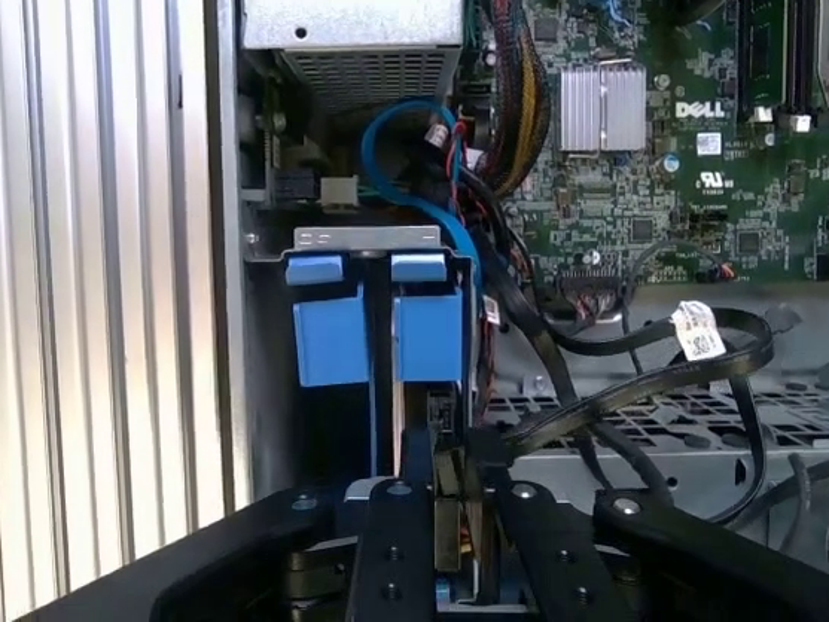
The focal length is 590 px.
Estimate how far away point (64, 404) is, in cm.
34.1
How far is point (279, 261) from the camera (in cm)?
17.9
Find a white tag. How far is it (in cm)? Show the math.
Position in the image: (697, 332)
Edges: (678, 337), (714, 323)
Apparent size = sqrt((714 - 678)^2 + (337 - 323)^2) = 39 px
Physical size ≈ 1.4 cm
Distance = focal length * physical size / apparent size = 590 * 1.4 / 39 = 21.2 cm
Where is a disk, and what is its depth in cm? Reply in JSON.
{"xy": [429, 341], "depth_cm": 18.0}
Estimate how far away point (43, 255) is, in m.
0.33
